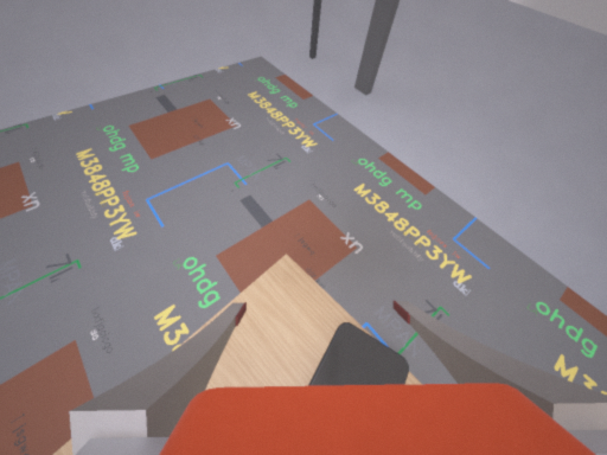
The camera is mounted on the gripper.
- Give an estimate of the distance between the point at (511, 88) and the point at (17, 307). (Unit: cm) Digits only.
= 259.9
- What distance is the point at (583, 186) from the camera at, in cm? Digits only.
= 125.7
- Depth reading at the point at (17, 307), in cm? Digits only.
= 21.8
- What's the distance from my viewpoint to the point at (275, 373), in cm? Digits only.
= 20.5
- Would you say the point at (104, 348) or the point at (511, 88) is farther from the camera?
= point at (511, 88)
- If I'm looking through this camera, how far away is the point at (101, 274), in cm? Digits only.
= 23.9
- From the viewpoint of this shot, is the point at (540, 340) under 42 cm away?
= Yes
